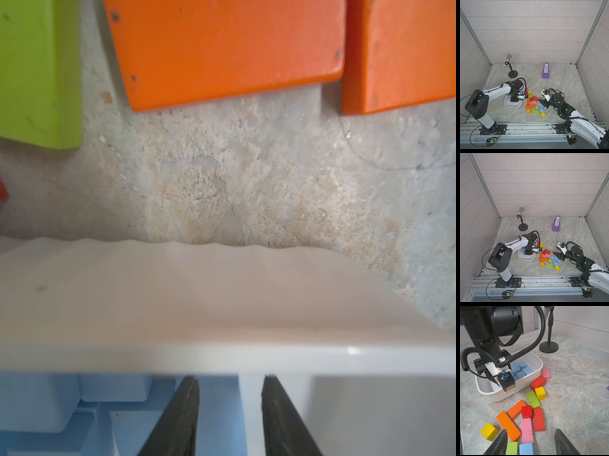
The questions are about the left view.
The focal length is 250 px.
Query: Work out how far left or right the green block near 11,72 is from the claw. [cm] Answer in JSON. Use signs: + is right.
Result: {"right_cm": -6.0}
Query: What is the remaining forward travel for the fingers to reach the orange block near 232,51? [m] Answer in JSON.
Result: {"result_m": 0.021}
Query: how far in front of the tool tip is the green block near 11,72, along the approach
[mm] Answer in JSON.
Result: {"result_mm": 19}
